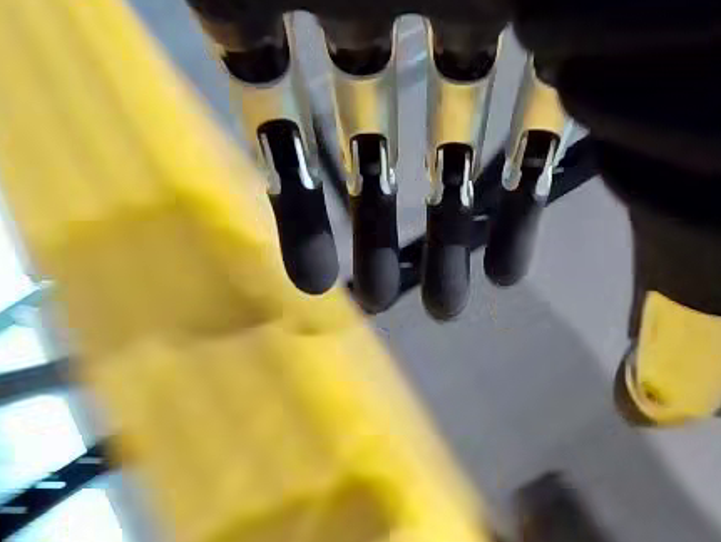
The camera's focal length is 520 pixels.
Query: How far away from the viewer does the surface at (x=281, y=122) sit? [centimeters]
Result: It's 11.9 centimeters away.
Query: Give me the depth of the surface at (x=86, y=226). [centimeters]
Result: Estimated at 13.7 centimeters.
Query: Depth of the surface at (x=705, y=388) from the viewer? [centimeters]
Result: It's roughly 8.4 centimeters from the lens.
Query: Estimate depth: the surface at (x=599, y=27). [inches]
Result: I'd estimate 2.0 inches.
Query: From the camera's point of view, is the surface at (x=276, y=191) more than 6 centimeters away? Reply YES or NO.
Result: YES.
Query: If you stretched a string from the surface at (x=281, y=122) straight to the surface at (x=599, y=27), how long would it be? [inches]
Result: 3.1 inches or so.
